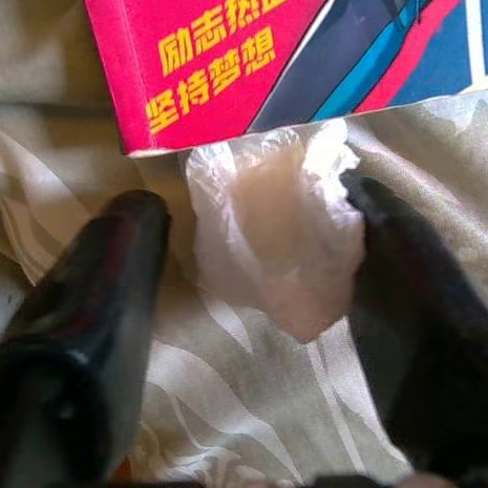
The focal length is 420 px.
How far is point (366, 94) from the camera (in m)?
0.080
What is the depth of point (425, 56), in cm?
7.9
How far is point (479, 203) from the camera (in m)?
0.104
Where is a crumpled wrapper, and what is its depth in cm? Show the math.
Pixel: (269, 237)
Endpoints: (195, 245), (364, 225)
Size in the image = √((364 − 195)² + (245 − 225)²) = 170 px
True size ≈ 3.5 cm
Depth = focal length × true size / size in the image = 420 × 3.5 / 170 = 8.6 cm
